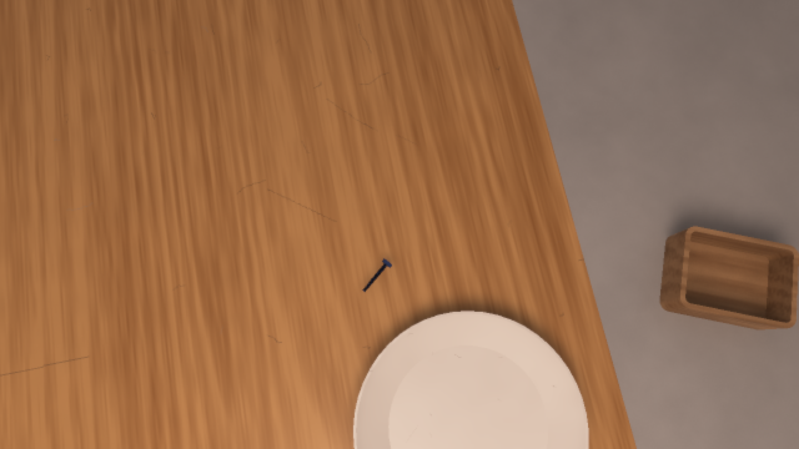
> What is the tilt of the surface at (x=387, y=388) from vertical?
59°
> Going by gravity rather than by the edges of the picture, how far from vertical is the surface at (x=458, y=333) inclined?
59°
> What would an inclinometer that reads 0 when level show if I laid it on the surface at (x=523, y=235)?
0°
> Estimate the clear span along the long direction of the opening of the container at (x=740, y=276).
6.5 centimeters
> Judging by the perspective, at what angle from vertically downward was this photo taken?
13°
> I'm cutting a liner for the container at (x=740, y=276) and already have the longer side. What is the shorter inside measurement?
4.6 centimeters
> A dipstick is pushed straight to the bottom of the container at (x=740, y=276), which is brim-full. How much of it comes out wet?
2.4 centimeters
